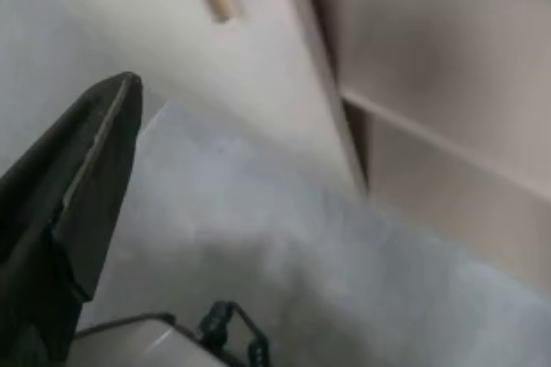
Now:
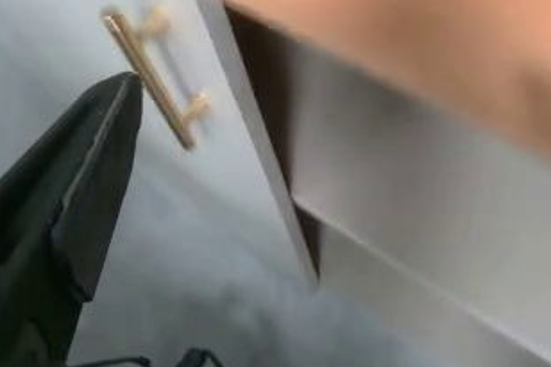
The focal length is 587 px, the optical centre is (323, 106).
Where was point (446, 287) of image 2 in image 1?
[511, 171]
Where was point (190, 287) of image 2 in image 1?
[233, 213]
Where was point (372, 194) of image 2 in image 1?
[424, 80]
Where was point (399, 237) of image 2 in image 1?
[456, 123]
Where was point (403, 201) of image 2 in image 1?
[458, 85]
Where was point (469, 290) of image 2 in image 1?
[537, 173]
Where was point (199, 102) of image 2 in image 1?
out of view
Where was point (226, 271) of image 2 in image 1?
[269, 194]
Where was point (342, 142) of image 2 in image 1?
[387, 29]
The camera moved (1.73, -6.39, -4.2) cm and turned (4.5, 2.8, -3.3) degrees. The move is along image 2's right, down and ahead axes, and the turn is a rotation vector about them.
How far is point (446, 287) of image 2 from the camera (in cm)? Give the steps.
Same point in image 1: (511, 171)
Lens distortion: small
Corrected for the turn = (511, 171) rotated by (-4.5, -2.8, 3.3) degrees = (477, 227)
Parallax in y = 227 − 287 = -60 px
Pixels from centre = 227 − 106 = 121 px
Depth = (focal length × move down − pixels from centre × move ahead) ÷ parallax = (587 × (-6.39) − 121 × (-4.2)) ÷ (-60) = (-3750.93 − (-508.2)) ÷ (-60) = -3242.73 ÷ (-60) = 54.0 cm
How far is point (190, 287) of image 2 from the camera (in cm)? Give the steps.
Same point in image 1: (233, 213)
Lens distortion: small
Corrected for the turn = (233, 213) rotated by (-4.5, -2.8, 3.3) degrees = (194, 256)
Parallax in y = 256 − 287 = -31 px
Pixels from centre = 256 − 106 = 150 px
Depth = (focal length × move down − pixels from centre × move ahead) ÷ parallax = (587 × (-6.39) − 150 × (-4.2)) ÷ (-31) = (-3750.93 − (-630)) ÷ (-31) = -3120.93 ÷ (-31) = 100.7 cm
